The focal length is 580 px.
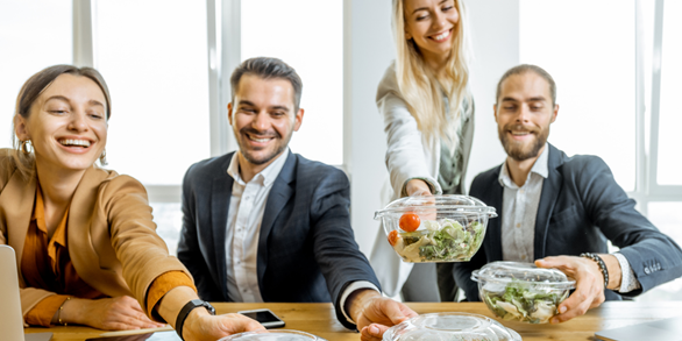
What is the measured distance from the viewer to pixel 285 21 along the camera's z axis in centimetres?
385

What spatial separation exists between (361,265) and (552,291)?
55cm

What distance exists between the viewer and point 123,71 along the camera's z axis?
385 centimetres

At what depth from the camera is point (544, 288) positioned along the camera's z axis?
1.27 m

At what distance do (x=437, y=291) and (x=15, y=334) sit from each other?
1824 millimetres

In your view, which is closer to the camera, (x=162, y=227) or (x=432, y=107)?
(x=432, y=107)

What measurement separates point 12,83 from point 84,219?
2768mm

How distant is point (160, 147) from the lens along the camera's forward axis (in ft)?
12.7

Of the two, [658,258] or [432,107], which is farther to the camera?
[432,107]

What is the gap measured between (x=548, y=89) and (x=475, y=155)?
52.3 inches

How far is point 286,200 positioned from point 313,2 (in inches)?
87.2

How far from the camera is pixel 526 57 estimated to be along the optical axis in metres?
3.79

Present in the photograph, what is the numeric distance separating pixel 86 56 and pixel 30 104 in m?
2.27

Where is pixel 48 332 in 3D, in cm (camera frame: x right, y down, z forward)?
(-69, 39, 142)

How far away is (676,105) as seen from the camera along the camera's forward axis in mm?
3726

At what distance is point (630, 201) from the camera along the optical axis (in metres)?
2.03

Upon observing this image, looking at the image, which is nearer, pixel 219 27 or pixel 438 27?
pixel 438 27

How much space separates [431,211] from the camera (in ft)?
4.11

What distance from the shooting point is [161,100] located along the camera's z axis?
3.87 m

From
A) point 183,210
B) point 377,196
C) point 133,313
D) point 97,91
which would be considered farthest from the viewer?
point 377,196

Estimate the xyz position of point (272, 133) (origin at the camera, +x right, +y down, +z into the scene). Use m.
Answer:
(-0.24, -0.13, 2.06)

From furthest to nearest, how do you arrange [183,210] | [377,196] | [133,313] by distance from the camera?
[377,196] > [183,210] > [133,313]

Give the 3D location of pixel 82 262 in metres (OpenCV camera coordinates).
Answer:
(-0.72, 0.26, 1.68)
